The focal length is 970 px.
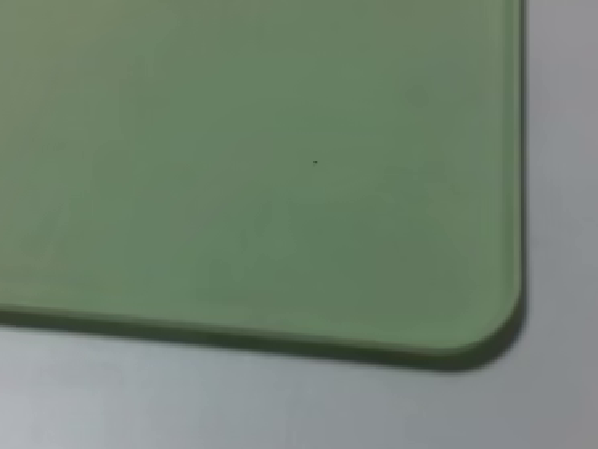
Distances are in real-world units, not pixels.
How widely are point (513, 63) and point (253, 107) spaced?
0.120 meters

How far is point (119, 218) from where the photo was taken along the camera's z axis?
1.321 feet

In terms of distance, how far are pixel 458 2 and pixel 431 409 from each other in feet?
0.671

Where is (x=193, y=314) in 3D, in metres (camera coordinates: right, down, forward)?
(-0.041, 0.035, 0.380)

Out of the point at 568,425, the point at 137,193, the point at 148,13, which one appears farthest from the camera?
the point at 148,13

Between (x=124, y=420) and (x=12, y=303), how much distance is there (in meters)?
0.065

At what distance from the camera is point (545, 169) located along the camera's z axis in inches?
16.61

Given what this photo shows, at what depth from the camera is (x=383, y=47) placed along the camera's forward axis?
45.3cm

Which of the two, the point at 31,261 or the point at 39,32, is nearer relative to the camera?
the point at 31,261

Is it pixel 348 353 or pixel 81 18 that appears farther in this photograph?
pixel 81 18

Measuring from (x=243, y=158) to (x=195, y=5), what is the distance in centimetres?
9.2

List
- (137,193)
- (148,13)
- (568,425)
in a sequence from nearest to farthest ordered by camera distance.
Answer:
1. (568,425)
2. (137,193)
3. (148,13)

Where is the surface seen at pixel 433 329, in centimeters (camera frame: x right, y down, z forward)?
(5.2, 4.0, 37.9)

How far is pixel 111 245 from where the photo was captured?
0.396m

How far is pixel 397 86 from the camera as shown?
17.39 inches

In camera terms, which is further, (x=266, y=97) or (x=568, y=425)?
(x=266, y=97)

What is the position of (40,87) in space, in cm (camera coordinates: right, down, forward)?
(-11.6, -6.1, 43.7)

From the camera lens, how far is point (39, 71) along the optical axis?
0.442 meters

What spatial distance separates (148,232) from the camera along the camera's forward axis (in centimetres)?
39.9

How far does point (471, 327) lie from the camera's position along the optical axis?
380mm

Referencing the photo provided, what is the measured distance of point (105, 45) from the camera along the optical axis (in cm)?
45.1

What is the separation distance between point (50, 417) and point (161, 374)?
0.142 feet

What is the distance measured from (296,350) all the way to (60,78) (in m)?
0.170
